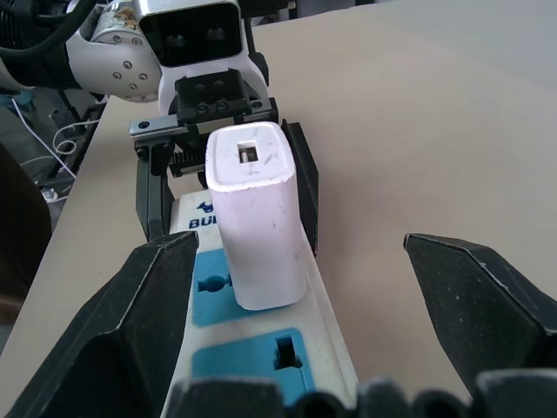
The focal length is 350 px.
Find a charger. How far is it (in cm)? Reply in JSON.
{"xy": [258, 213], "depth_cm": 9.2}
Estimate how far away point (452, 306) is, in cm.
8.0
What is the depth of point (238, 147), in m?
0.105
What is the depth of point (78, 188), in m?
0.267
